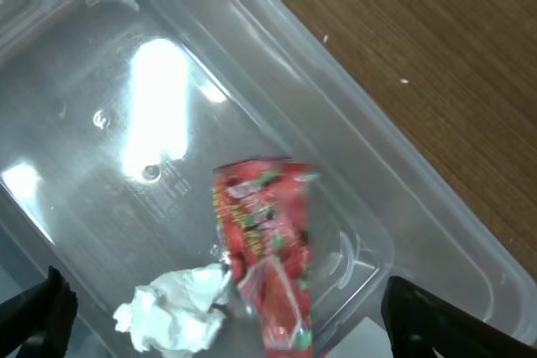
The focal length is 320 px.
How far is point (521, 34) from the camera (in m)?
0.25
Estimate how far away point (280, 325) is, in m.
0.20
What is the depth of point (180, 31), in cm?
23.7
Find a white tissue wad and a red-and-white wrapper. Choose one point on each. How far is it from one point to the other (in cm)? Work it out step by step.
White tissue wad: pixel (174, 313), depth ≈ 17.6 cm
Red-and-white wrapper: pixel (264, 250), depth ≈ 18.3 cm
Offset across the image ≈ 6.0 cm
Depth offset = 18.3 - 17.6 = 0.7 cm
Straight-line distance = sqrt(offset across the image^2 + depth offset^2) = sqrt(6.0^2 + 0.7^2) = 6.0 cm
